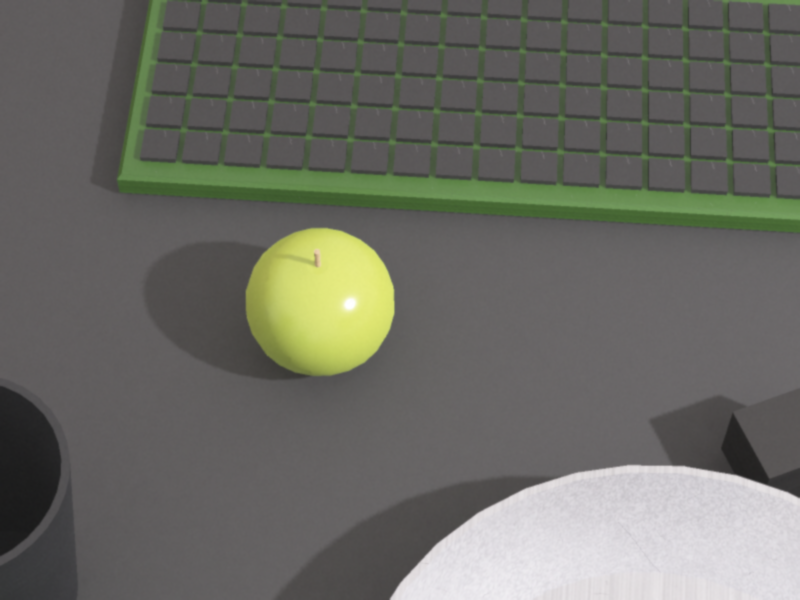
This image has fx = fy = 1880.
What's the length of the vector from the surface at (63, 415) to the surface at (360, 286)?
~14.0 centimeters
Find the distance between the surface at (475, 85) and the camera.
~86.5 centimeters
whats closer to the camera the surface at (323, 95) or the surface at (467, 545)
the surface at (467, 545)
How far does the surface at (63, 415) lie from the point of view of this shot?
~79.2 centimeters
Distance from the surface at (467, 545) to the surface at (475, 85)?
~24.2 centimeters
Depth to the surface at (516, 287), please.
~82.7 centimeters
